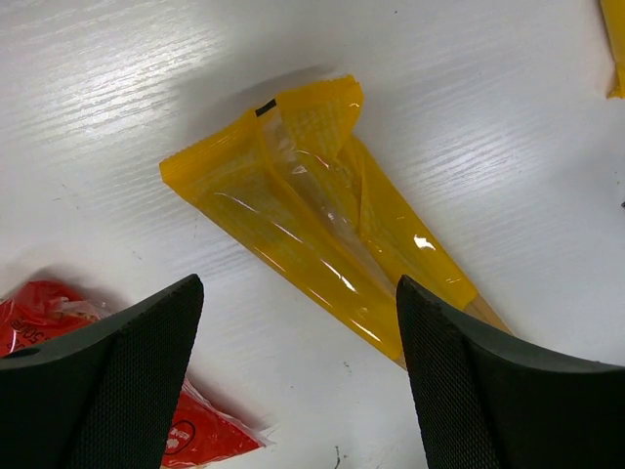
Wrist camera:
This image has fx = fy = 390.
Would rotating the camera to the right push the red bag at (46, 310) further from the centre of view?
A) yes
B) no
Answer: A)
Going by the picture, should the red bag at (46, 310) be shifted left or right to make it less off-centre?
A) right
B) left
Answer: A)
